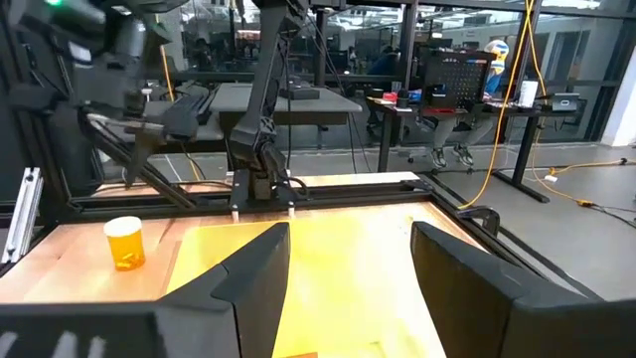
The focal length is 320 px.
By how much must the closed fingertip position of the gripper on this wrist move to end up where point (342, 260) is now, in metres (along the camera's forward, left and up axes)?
(0.400, -0.016, -0.108)

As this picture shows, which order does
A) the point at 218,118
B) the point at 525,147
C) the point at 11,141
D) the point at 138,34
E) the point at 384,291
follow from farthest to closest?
the point at 525,147, the point at 218,118, the point at 11,141, the point at 384,291, the point at 138,34

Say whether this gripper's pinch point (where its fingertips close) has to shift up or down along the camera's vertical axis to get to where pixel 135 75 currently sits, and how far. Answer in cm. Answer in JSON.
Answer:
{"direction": "up", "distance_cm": 13.7}

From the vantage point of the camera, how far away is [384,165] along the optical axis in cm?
298.2

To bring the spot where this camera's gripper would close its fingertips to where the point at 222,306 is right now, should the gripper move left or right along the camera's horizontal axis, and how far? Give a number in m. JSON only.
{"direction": "left", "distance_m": 0.029}

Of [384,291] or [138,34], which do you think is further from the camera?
[384,291]

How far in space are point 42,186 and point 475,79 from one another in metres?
2.54

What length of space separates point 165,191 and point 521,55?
3487mm

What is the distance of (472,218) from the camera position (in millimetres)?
620

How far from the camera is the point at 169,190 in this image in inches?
23.46

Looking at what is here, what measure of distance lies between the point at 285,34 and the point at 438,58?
6.506 feet

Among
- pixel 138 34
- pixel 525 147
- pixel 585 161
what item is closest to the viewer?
pixel 138 34

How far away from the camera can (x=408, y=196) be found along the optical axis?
717 millimetres

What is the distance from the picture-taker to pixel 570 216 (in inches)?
106.77

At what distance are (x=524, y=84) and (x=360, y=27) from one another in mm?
1676

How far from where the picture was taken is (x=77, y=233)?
0.55 meters

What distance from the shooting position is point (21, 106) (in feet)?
1.59

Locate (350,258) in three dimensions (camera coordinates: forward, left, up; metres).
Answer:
(0.513, -0.039, -0.124)

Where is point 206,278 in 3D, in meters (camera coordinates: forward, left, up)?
(0.067, 0.025, -0.021)

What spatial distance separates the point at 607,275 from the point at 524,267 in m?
2.15

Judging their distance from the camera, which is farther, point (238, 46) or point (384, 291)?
point (238, 46)

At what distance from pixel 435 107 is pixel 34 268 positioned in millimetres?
2461

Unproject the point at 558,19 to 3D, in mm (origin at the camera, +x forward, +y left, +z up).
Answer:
(3710, -2693, 1846)

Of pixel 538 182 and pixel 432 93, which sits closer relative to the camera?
pixel 432 93

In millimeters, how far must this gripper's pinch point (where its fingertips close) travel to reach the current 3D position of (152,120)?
359

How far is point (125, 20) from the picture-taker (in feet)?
1.17

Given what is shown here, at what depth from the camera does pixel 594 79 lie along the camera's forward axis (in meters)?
4.08
